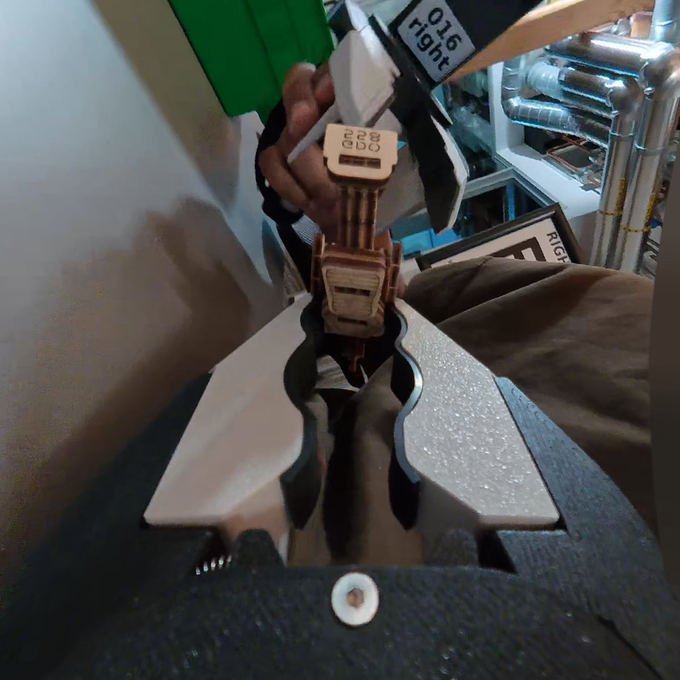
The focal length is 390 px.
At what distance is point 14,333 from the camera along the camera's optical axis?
0.306 feet

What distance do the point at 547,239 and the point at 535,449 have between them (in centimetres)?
82.0

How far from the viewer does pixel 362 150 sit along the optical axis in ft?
0.30

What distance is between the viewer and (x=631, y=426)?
0.694 feet

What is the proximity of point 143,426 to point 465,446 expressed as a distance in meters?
0.10

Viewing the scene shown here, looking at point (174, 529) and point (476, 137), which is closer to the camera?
point (174, 529)

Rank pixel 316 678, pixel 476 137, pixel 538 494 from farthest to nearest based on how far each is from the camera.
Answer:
1. pixel 476 137
2. pixel 538 494
3. pixel 316 678

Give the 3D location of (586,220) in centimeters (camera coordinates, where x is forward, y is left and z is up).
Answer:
(292.0, -192.7, 93.7)

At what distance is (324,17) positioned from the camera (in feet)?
0.92

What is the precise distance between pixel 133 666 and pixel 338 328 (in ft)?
0.32

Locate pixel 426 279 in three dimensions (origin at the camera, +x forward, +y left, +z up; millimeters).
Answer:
(405, -92, 65)

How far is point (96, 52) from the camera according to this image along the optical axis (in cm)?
16.5

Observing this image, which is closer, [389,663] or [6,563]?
[389,663]

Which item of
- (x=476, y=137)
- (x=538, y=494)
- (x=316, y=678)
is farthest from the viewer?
(x=476, y=137)

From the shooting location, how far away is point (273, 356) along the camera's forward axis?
0.329 ft

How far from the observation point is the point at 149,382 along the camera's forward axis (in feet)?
0.44

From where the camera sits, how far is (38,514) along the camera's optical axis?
86mm

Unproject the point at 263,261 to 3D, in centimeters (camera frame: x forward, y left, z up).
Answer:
(31.0, 5.9, 6.2)

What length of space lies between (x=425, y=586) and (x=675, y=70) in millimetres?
2833

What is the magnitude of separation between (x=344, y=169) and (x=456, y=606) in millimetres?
84

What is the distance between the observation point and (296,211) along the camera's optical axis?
0.902 feet

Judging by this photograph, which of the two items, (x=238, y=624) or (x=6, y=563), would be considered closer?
(x=238, y=624)

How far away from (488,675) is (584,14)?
10.938 feet
